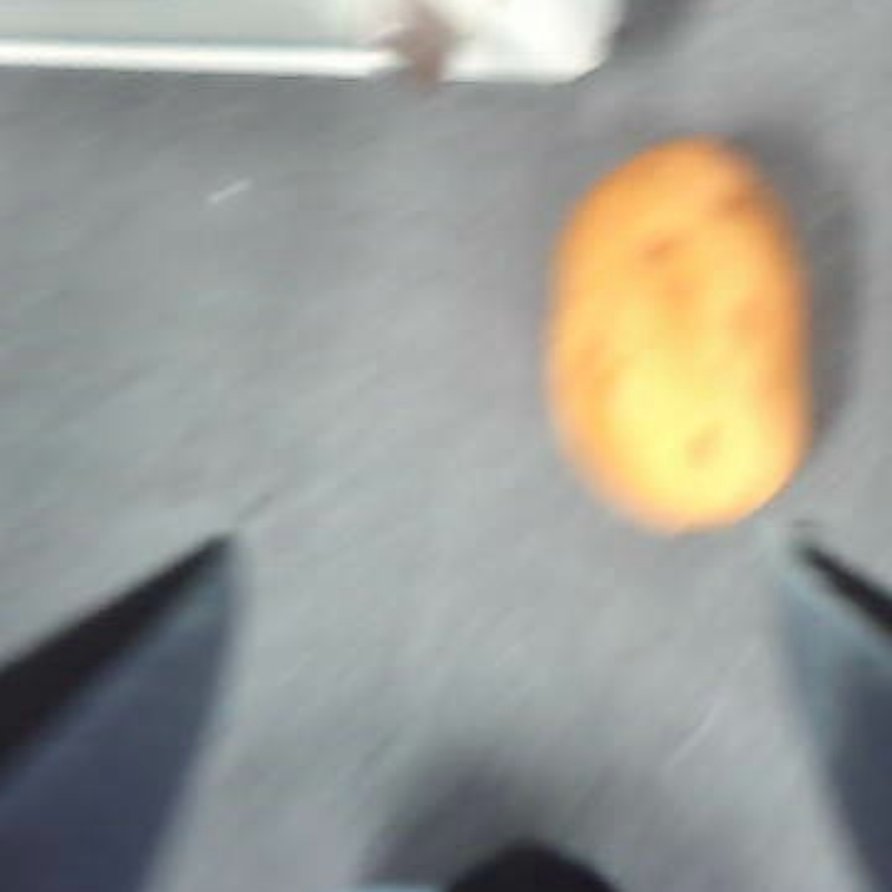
distance from fingertips to the potato?
A) 0.135 m
B) 0.286 m
=> A
